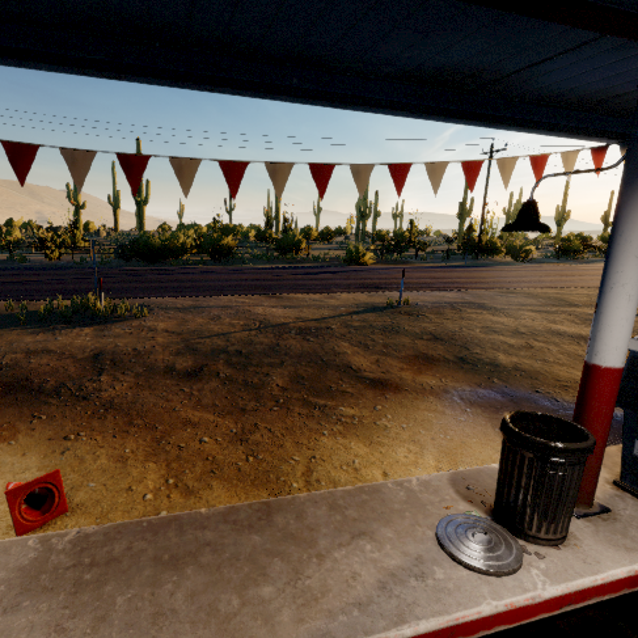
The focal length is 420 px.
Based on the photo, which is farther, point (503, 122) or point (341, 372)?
point (341, 372)

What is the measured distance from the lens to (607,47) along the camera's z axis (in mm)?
3995

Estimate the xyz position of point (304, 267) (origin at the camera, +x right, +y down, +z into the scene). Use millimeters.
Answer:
(-833, -2671, 22129)

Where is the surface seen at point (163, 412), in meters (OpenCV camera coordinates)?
(-2.15, 1.28, 5.59)

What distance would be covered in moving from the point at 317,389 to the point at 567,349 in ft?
20.5

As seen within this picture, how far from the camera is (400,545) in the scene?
3.37m

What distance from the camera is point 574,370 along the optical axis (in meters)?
8.42

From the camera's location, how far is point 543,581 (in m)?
3.16

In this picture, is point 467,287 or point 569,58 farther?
point 467,287

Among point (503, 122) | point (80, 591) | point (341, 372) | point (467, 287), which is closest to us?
point (80, 591)

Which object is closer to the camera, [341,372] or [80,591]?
[80,591]

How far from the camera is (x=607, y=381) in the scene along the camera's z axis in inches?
148

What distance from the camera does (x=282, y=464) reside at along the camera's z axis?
4648 mm

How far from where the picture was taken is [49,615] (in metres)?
2.49

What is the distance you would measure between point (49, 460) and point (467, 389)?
6085mm

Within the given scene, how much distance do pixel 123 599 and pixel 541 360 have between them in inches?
334

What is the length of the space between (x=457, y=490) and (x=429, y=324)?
7101mm

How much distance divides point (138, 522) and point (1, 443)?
243 cm

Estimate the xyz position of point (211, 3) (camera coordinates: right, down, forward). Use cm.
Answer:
(-85, -246, 323)

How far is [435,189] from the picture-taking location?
17.6 ft

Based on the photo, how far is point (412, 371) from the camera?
7729 millimetres

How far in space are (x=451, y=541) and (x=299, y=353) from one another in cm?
509

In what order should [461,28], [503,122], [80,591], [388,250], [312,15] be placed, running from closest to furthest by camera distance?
[80,591] → [312,15] → [461,28] → [503,122] → [388,250]
